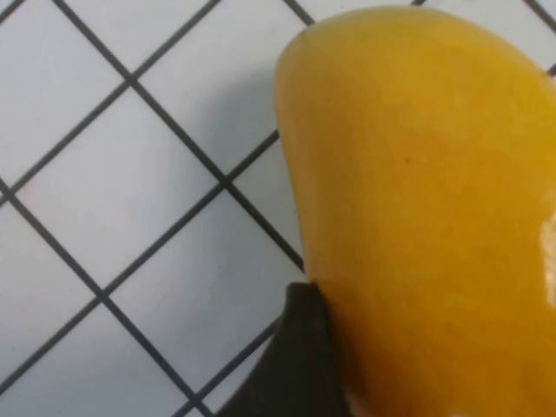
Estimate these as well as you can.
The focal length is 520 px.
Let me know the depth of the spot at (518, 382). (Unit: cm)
Approximately 7.7 cm.

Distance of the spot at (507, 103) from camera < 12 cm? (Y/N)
Y

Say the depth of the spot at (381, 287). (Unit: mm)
It's roughly 89 mm from the lens.

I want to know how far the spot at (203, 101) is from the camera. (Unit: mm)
Depth: 192 mm.

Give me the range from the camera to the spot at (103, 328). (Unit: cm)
19.2 cm or so.

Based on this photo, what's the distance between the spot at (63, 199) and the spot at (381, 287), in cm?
About 14.1 cm apart.

